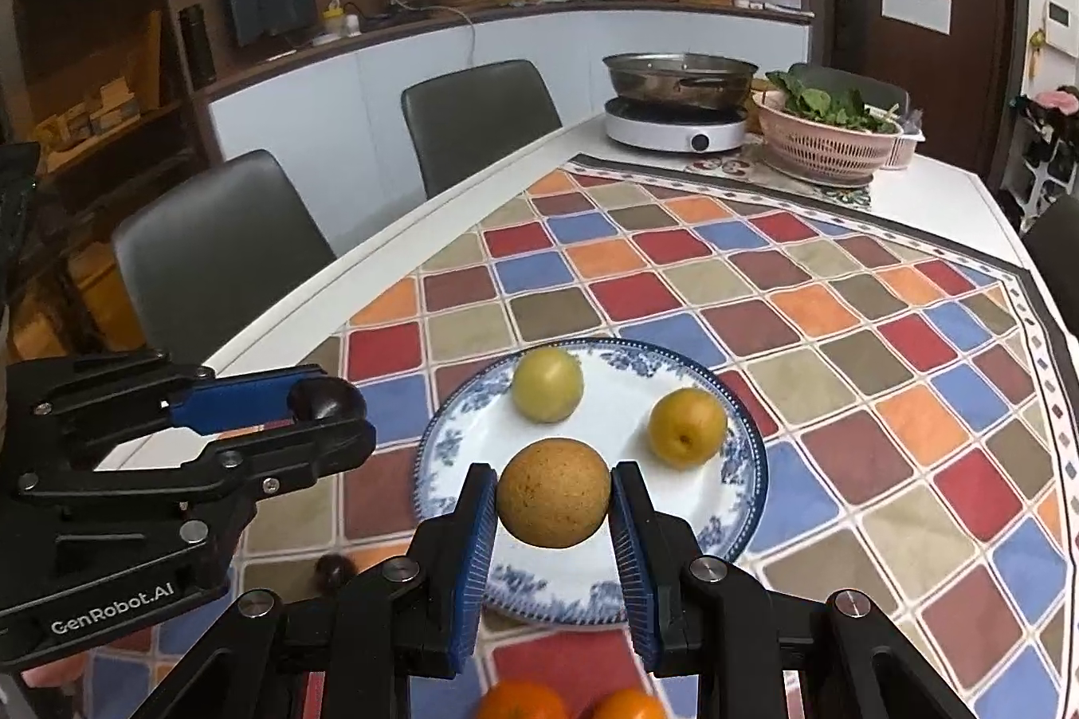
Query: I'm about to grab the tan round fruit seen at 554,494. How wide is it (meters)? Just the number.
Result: 0.026
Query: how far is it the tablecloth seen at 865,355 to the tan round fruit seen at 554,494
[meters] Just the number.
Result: 0.368
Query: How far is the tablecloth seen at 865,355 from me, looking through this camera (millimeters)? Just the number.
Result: 357
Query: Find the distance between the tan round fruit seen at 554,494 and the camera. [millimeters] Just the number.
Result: 102
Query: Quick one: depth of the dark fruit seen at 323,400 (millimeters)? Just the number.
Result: 145
